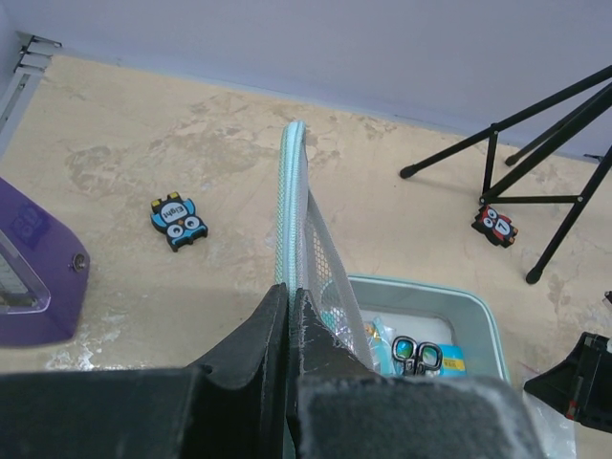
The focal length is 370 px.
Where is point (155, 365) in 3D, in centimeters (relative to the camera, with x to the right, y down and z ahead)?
(-16.6, 14.1, 39.3)

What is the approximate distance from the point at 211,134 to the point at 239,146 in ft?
0.149

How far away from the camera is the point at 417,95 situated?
0.680 metres

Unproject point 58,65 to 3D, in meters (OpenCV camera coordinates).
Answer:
(-0.376, -0.248, 0.547)

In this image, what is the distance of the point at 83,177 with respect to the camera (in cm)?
47.2

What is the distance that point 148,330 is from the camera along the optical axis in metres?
0.407

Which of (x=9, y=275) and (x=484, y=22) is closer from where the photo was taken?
(x=9, y=275)

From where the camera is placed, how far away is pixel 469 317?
0.464 metres

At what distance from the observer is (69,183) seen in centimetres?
46.3

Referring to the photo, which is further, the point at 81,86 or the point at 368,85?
the point at 368,85

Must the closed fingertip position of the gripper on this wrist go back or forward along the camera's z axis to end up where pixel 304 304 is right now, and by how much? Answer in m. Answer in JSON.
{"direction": "back", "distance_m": 0.029}

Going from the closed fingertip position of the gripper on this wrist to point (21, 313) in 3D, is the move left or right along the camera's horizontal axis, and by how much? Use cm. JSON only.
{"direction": "left", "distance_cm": 24.5}

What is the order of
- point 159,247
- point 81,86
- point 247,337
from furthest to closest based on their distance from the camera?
1. point 81,86
2. point 159,247
3. point 247,337

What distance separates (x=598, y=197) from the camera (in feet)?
2.486

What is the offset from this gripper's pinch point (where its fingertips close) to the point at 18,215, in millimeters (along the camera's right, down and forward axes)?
(-220, -38, 139)

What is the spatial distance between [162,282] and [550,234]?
647mm

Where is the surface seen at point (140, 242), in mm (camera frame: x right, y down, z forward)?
(-209, 12, 452)

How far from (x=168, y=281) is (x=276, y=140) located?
11.01 inches

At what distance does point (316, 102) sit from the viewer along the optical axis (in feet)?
2.166

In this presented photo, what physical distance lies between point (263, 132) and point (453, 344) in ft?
1.370

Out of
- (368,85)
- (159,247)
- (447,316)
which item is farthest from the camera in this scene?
(368,85)

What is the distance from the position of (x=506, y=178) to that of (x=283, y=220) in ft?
1.762

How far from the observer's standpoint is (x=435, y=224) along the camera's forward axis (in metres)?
0.598

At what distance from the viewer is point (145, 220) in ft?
1.532

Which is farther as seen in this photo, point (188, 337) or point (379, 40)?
point (379, 40)

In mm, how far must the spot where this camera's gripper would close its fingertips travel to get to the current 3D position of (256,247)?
350

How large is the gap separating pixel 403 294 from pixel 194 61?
49.1 centimetres
